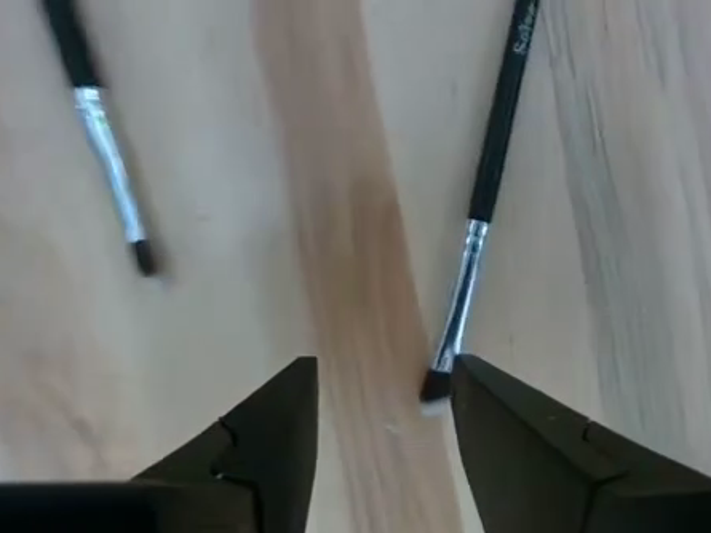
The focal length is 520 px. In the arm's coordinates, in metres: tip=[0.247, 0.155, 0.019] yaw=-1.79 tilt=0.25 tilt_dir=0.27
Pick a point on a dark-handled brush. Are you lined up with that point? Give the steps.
Dark-handled brush: pixel (484, 216)
Going straight down, the gripper lands at: (397, 346)
Error right in the picture: about 0.023 m
Error up in the picture: about 0.036 m
Picture right, in the arm's axes = (cos(yaw), sin(yaw)) = (cos(-1.79), sin(-1.79)) = (-0.217, -0.976)
Picture up, in the arm's axes = (-sin(yaw), cos(yaw)) = (0.976, -0.217)
Move = error right * picture right + error up * picture up = 0.023 * (-0.217, -0.976) + 0.036 * (0.976, -0.217) = (0.030, -0.030) m
Target = tip + move = (0.247, 0.155) + (0.030, -0.030) = (0.277, 0.125) m
Length of the move = sqrt(0.030^2 + (-0.030)^2) = 0.042 m
Lined up (within 0.02 m)? 0.042 >= 0.02, so no
